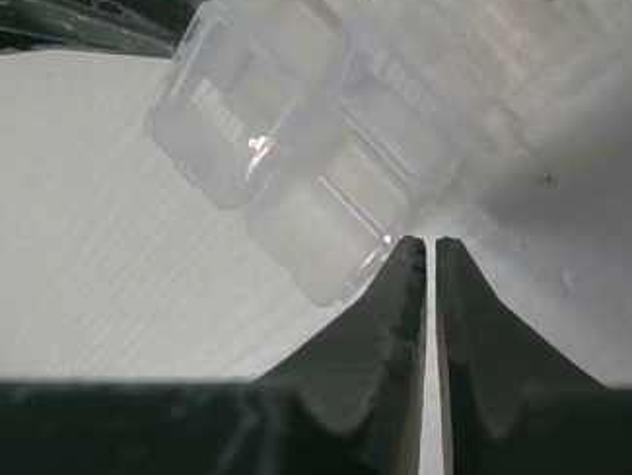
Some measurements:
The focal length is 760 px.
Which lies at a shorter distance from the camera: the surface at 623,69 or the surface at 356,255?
surface at 623,69
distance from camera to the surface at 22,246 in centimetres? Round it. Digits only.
26
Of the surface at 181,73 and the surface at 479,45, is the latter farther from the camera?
No.
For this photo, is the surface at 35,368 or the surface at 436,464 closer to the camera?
surface at 436,464
